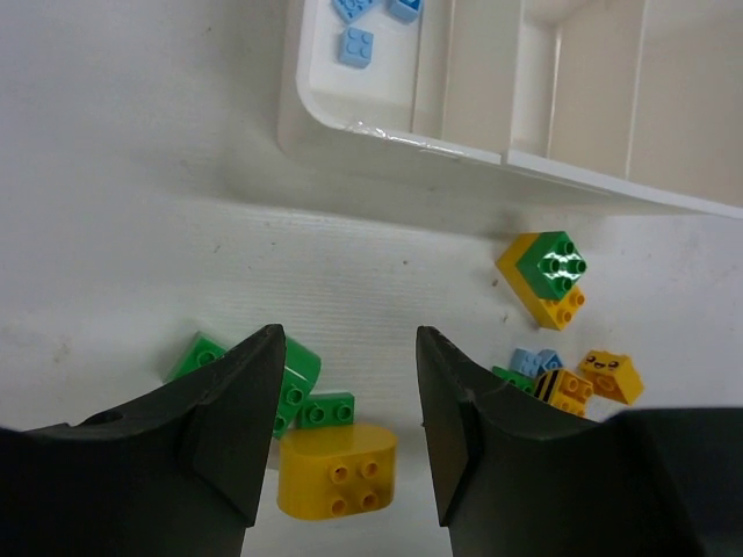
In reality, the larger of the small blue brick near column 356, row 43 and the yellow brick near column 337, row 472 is the yellow brick.
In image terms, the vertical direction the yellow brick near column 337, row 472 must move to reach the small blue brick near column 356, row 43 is up.
